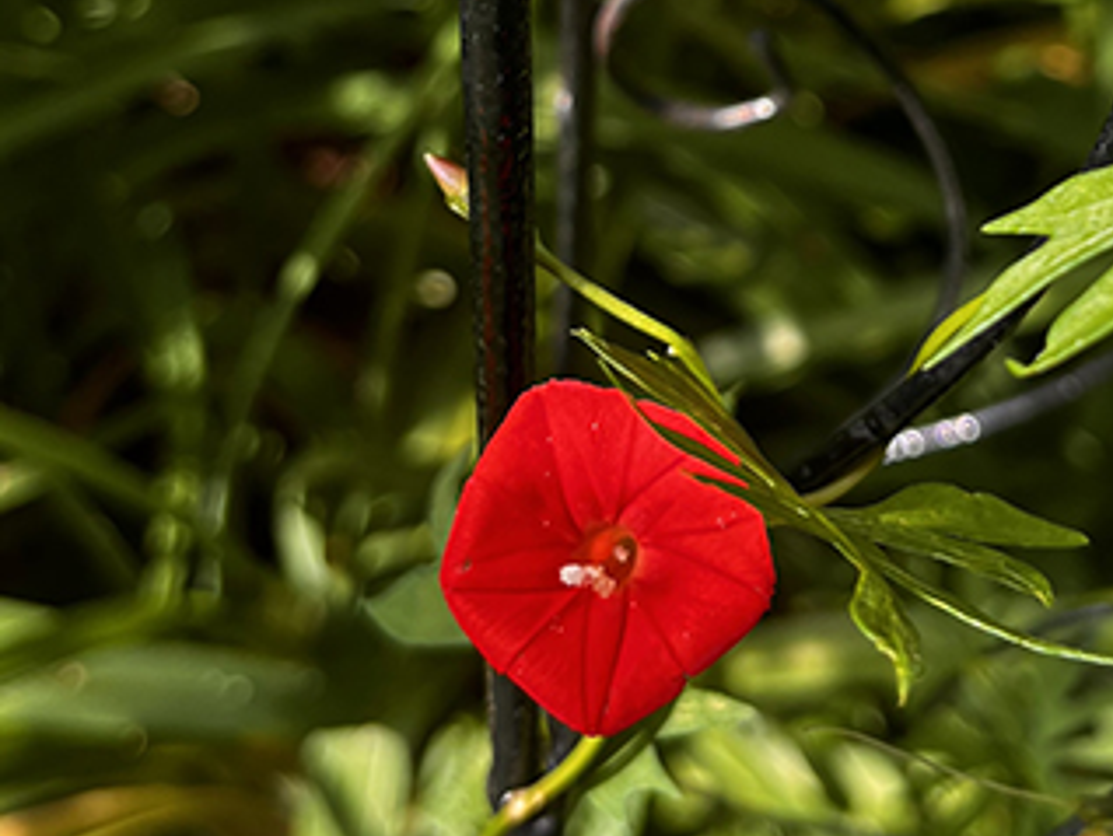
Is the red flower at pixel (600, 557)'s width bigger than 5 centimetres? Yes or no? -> No.
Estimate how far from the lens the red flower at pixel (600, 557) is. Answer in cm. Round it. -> 23
